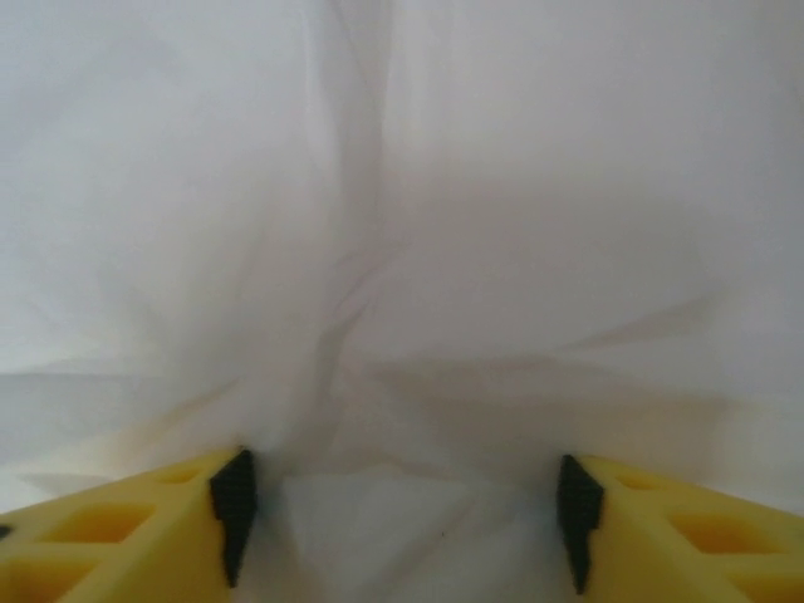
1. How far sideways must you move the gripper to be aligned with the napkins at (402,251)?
Estimate: 0.1 centimetres to the left.
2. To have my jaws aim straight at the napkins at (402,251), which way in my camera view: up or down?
Should be up.
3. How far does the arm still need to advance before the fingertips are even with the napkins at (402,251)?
About 1.3 centimetres.
